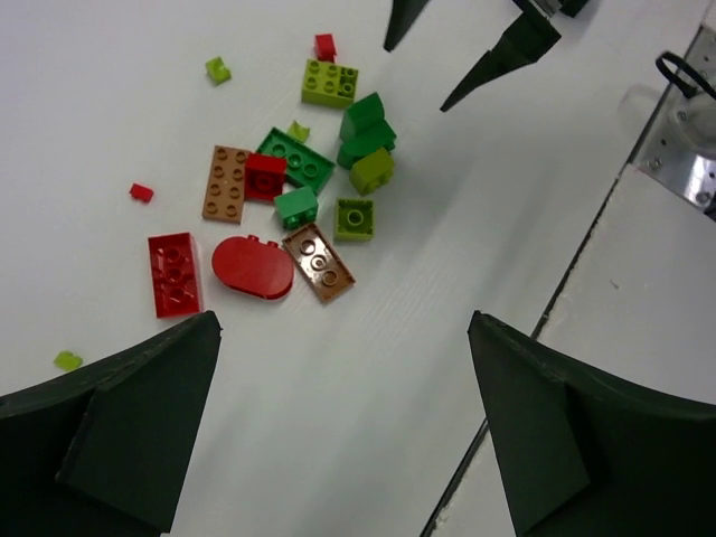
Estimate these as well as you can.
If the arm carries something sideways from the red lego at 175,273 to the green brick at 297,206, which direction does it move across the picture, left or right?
Right.
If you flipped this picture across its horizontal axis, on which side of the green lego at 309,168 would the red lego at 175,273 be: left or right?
Left.
